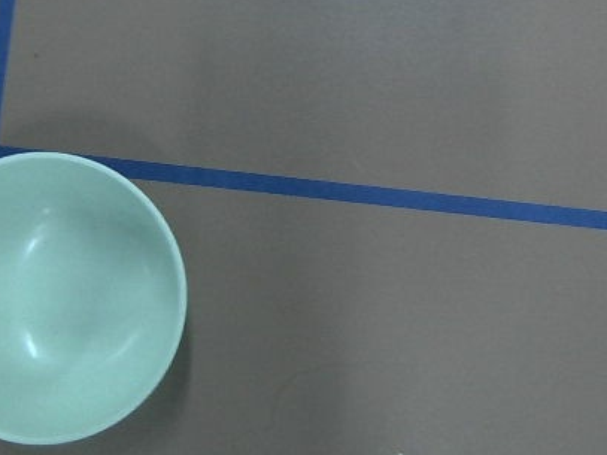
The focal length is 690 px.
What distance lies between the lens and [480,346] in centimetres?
37.3

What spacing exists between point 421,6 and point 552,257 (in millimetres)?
157

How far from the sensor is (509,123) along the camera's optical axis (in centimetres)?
37.3

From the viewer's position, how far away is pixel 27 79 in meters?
0.390

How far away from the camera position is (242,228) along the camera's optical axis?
0.382m

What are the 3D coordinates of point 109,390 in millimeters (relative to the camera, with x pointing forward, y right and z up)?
(352, -96, -81)

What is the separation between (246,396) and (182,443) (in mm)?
43

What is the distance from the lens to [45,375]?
36.8cm

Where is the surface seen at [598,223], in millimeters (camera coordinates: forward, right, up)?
(369, 162, 2)

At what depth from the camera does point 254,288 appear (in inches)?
15.00

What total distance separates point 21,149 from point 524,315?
29.2 cm

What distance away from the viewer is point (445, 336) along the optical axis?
1.228 feet

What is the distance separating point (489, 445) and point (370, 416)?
6.6cm

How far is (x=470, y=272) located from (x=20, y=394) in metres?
0.240

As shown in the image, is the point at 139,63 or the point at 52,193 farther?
the point at 139,63

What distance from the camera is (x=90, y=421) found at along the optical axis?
1.091ft

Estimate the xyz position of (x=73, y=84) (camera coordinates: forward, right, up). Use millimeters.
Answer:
(389, -127, 80)

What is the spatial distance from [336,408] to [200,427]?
0.244 feet

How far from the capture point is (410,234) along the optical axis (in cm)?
37.6

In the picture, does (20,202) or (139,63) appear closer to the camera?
(20,202)
